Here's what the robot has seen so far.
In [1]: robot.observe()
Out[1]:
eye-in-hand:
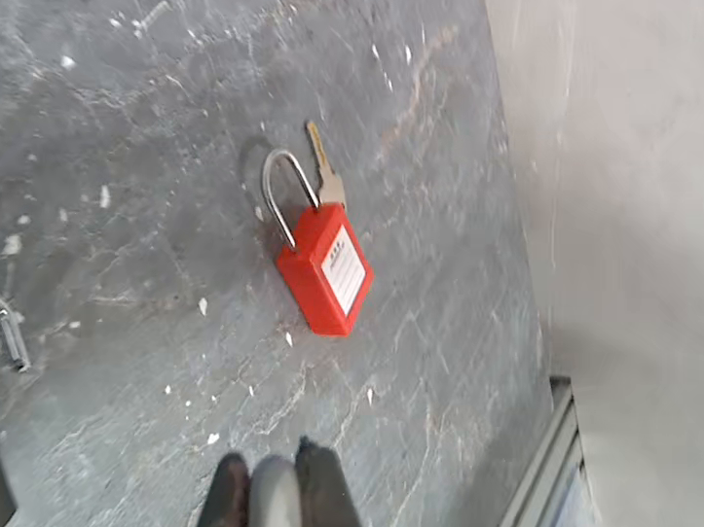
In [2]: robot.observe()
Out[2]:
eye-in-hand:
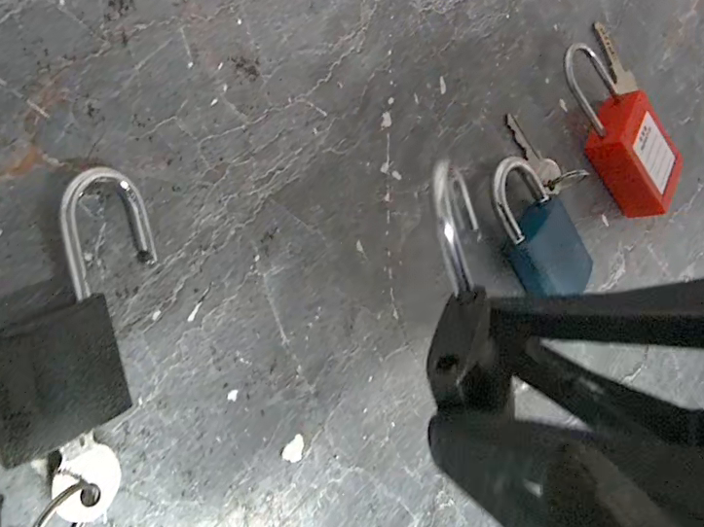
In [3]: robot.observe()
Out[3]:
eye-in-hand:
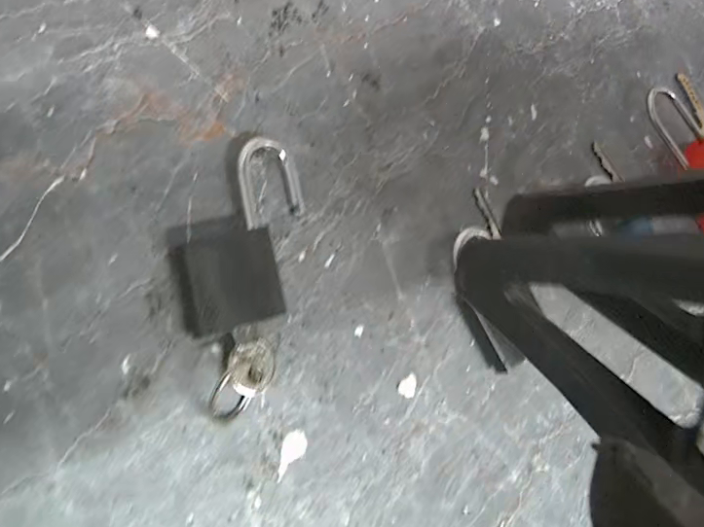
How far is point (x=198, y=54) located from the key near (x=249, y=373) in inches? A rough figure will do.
4 in

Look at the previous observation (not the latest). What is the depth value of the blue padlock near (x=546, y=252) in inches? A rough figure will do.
11 in

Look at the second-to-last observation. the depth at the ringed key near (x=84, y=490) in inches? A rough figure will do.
7 in

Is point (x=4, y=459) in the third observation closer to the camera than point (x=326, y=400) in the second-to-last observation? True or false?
true

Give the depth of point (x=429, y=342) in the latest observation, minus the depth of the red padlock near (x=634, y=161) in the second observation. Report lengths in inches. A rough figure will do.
-2 in

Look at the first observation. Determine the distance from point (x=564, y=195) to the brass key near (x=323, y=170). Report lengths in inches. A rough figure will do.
15 in

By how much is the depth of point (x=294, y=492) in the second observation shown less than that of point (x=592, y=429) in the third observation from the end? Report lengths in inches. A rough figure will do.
20 in

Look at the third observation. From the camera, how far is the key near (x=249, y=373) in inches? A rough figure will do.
9 in

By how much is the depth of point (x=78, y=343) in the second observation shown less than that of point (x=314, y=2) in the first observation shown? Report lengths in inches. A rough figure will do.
7 in

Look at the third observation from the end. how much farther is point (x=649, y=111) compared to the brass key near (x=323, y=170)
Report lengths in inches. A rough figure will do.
10 in

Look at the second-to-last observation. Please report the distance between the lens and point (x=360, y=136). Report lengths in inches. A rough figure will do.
9 in

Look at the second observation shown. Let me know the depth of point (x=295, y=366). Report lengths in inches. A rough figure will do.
9 in

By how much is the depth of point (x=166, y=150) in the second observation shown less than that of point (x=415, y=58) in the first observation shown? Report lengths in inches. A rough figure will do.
10 in

